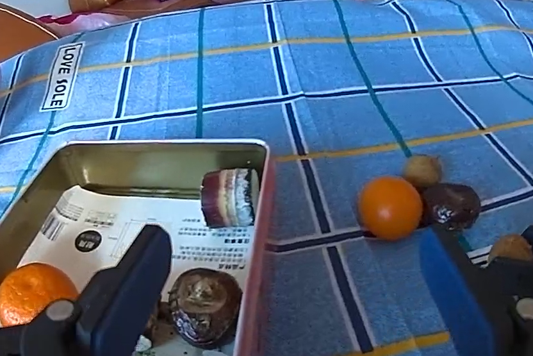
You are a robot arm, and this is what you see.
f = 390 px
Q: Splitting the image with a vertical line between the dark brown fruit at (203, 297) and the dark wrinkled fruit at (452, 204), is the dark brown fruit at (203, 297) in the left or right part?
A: Left.
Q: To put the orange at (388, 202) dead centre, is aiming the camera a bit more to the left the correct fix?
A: No.
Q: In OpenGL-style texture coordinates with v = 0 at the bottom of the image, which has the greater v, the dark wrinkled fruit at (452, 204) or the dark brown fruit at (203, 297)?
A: The dark wrinkled fruit.
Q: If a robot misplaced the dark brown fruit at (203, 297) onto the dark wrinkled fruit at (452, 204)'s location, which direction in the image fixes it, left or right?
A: Left.
